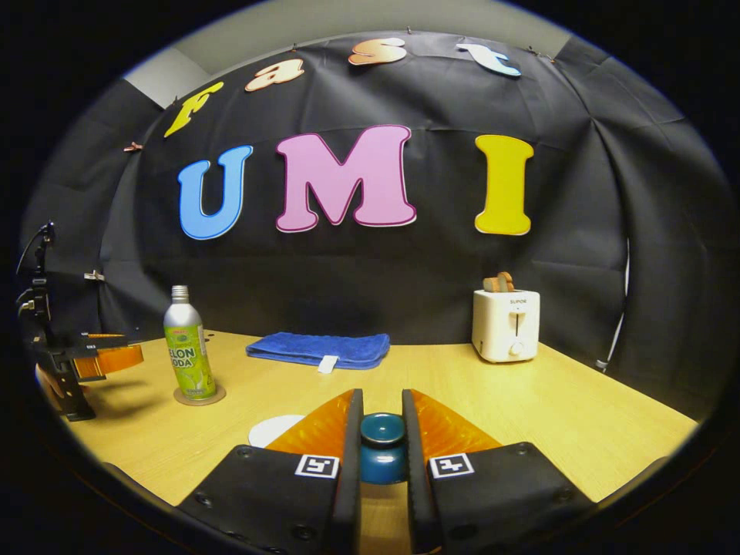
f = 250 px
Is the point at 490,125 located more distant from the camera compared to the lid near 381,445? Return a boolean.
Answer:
True
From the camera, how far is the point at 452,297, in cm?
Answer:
62.1 cm.
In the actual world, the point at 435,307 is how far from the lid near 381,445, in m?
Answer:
0.572 m.
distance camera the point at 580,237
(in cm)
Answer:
46.6 cm.
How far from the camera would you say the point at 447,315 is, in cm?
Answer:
63.2 cm.
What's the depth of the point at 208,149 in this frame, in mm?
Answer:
617 mm.
